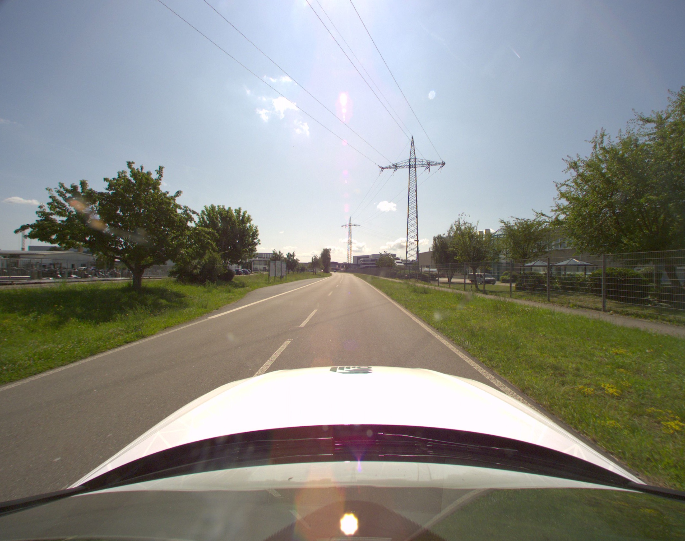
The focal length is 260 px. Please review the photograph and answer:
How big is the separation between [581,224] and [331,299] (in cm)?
1206

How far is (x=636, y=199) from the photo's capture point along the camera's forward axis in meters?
9.12

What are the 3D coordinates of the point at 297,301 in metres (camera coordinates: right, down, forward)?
(-2.48, 1.61, 12.85)

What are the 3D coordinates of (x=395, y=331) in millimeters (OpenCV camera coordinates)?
(1213, 1543, 6416)

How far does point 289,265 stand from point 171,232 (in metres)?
57.8

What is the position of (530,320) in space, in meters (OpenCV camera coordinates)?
(5.24, 1.45, 7.34)

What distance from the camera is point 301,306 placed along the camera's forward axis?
11.0 metres

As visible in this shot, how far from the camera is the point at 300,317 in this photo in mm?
8428

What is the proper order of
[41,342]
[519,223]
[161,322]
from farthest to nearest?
[519,223] > [161,322] > [41,342]

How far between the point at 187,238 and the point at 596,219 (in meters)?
17.7

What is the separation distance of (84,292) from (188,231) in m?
4.34

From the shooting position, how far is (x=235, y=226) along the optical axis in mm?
22852

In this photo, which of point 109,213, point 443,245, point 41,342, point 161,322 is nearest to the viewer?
point 41,342

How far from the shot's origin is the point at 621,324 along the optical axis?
6.32 metres

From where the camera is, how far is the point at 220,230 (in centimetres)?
2396

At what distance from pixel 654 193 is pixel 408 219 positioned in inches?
2199

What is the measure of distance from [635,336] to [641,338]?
6.7 inches

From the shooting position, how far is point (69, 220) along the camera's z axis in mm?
10310

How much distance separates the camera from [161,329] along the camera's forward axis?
22.5 ft

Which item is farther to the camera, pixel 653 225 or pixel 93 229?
pixel 653 225

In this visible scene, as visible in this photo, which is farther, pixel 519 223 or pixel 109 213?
pixel 519 223

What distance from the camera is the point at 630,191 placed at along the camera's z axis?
9.50 m

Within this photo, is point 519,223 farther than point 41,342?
Yes
